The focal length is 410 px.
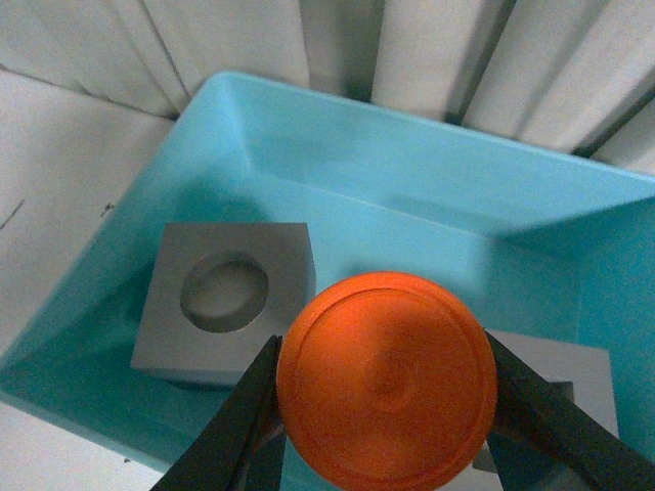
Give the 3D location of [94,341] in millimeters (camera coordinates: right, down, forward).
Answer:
(-143, 56, 247)

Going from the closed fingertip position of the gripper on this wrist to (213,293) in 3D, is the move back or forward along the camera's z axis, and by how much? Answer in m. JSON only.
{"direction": "forward", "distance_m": 0.146}

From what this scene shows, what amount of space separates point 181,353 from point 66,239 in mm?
217

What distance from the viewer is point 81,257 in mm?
229

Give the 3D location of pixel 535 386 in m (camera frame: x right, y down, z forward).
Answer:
(0.038, 0.025, 0.074)

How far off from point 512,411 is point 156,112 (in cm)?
43.2

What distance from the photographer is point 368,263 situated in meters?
0.334

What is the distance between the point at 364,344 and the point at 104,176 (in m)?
0.390

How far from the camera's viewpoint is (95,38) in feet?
1.115

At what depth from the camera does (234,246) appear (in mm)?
253

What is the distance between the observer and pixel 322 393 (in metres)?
0.082

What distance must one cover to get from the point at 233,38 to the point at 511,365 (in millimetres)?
285

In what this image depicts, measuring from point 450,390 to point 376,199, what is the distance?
0.928 feet

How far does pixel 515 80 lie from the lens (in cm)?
22.7

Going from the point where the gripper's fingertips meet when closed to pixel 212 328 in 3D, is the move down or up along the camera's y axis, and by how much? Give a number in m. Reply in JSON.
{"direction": "down", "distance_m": 0.022}

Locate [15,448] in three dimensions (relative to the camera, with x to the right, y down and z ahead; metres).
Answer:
(-0.219, 0.139, 0.284)

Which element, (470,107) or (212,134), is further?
(212,134)

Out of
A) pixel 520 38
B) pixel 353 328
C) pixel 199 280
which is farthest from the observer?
pixel 199 280

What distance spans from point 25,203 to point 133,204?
207 mm

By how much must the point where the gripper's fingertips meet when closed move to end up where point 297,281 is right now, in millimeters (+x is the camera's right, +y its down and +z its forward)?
(-26, -4, 141)

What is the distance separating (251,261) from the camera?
0.825 feet

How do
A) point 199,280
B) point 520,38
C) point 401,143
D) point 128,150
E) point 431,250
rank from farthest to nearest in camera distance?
1. point 128,150
2. point 431,250
3. point 401,143
4. point 199,280
5. point 520,38

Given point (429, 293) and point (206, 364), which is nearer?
point (429, 293)

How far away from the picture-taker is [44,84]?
455 mm

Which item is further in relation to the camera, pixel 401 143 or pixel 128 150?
pixel 128 150

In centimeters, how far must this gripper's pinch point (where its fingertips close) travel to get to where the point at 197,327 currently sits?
15.5

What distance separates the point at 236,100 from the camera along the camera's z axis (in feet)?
1.025
